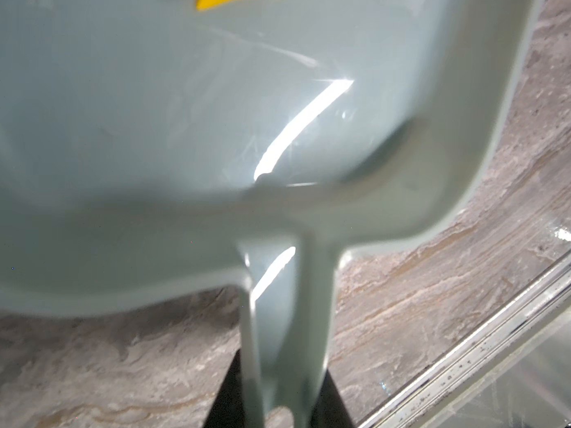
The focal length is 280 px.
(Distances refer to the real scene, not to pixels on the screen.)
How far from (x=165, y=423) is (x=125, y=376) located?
0.036 metres

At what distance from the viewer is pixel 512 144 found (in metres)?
0.113

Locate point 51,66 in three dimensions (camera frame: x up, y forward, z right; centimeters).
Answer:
(2.7, 5.3, -4.6)

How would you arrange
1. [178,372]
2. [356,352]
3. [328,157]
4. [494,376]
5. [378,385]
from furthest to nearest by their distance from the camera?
[494,376]
[378,385]
[356,352]
[178,372]
[328,157]

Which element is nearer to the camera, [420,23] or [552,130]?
[420,23]

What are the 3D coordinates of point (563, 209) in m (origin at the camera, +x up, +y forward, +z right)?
(0.002, 0.153, 0.152)

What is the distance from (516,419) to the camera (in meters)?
0.331

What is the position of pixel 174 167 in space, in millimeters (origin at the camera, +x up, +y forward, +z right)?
(11, 69, -28)

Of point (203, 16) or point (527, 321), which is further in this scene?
point (527, 321)

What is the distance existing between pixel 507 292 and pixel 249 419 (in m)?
0.187

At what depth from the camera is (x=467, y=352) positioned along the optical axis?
7.80 inches

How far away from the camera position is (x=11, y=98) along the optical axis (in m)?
0.053

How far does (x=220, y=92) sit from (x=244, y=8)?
0.057 feet

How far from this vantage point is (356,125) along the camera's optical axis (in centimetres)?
8.1

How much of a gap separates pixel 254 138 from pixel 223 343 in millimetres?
76

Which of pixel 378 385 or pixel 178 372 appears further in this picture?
pixel 378 385

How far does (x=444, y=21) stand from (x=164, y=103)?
0.254 feet

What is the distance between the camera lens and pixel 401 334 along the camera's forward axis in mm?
154

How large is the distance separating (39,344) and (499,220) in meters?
0.188

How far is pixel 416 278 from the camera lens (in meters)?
0.134

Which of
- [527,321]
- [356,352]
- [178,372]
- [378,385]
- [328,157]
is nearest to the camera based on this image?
[328,157]

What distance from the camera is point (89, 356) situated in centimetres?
8.9

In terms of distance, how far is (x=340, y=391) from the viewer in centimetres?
16.1
